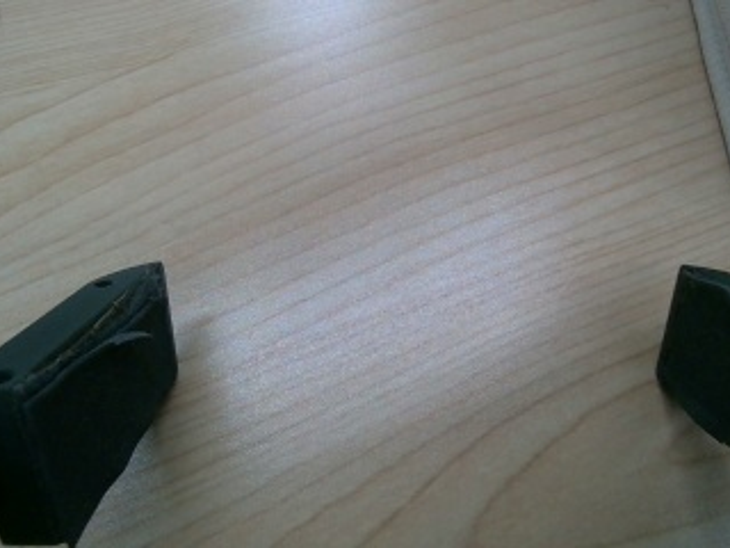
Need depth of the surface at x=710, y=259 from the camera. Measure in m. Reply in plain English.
The depth of the surface at x=710, y=259 is 0.105 meters.
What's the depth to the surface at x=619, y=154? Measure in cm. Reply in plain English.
The surface at x=619, y=154 sits 11.6 centimeters from the camera.
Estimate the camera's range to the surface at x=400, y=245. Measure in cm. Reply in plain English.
From the lens, the surface at x=400, y=245 is about 10.7 centimeters away.
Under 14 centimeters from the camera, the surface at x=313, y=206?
yes
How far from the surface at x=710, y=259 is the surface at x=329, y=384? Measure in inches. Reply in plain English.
The distance of the surface at x=329, y=384 from the surface at x=710, y=259 is about 3.3 inches.
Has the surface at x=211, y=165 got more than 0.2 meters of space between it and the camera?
no
